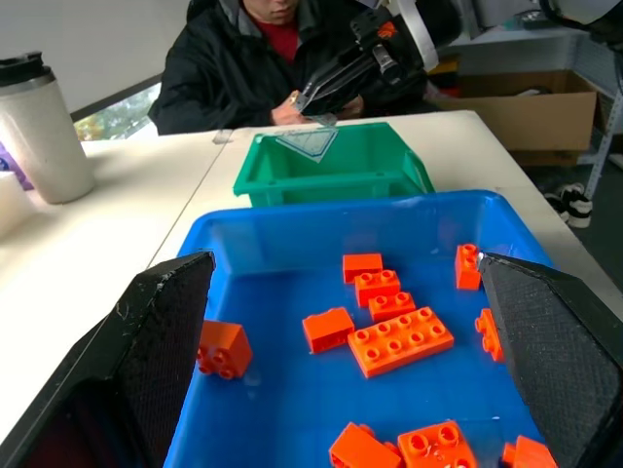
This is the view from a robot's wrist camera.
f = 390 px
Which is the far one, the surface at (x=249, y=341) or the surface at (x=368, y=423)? The surface at (x=249, y=341).
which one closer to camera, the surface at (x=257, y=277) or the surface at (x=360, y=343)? The surface at (x=360, y=343).
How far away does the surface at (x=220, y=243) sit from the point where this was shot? 31.1 centimeters.
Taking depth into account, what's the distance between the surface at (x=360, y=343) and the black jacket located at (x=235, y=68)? 77.8 centimeters.
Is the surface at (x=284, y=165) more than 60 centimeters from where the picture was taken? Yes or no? No.
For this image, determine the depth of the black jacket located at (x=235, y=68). 84.8 centimeters.
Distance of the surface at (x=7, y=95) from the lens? 41.7 centimeters.
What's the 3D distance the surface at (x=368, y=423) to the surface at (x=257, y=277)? 15.2 centimeters.
